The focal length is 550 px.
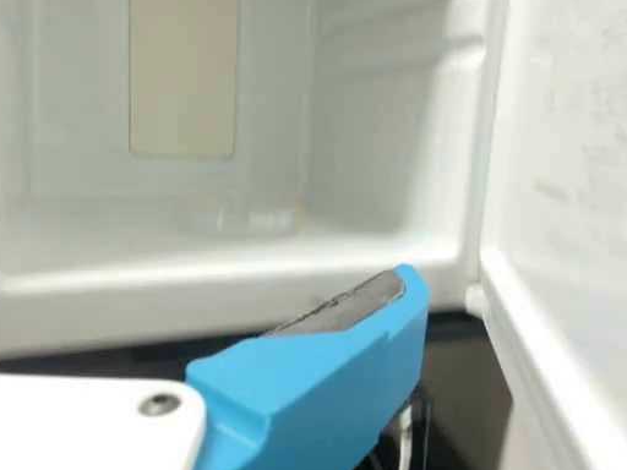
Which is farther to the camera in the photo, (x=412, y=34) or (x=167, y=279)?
(x=412, y=34)

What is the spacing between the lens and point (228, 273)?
0.30 m

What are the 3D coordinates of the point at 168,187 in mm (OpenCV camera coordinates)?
(-140, -46, 540)

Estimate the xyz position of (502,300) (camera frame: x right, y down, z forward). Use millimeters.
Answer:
(105, 36, 306)

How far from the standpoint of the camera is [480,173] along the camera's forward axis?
35.7 centimetres

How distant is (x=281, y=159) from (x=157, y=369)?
324mm

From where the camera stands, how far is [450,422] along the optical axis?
462mm

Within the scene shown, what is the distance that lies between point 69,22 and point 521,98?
38.1 cm

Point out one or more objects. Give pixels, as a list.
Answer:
- dish (250, 219)

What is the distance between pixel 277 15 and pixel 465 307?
1.140 ft

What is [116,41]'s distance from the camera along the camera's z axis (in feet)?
1.63

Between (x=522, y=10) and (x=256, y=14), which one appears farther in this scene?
(x=256, y=14)

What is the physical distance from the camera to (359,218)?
0.48 metres

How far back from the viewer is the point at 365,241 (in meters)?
0.40

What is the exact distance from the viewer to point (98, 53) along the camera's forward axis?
1.616ft

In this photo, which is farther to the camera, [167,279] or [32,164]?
[32,164]

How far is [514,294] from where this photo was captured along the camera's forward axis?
0.31 meters

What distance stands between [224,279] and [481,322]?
18.0cm
